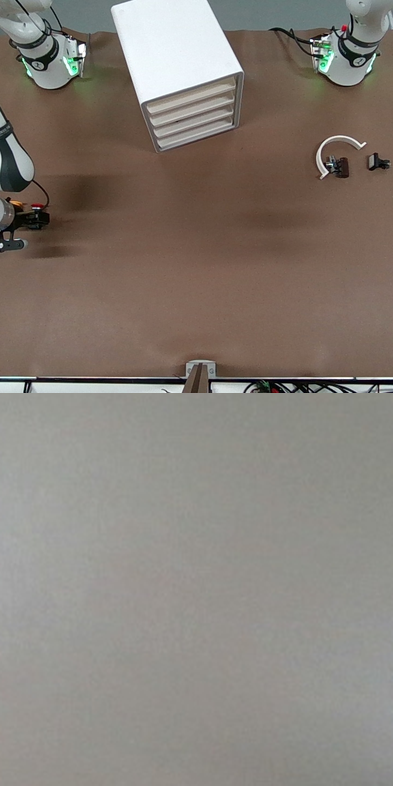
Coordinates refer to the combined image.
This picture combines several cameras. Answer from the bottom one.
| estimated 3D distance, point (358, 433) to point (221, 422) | 97 millimeters |
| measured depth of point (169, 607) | 531 millimeters |
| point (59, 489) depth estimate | 530 millimeters |
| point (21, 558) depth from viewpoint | 524 millimeters |
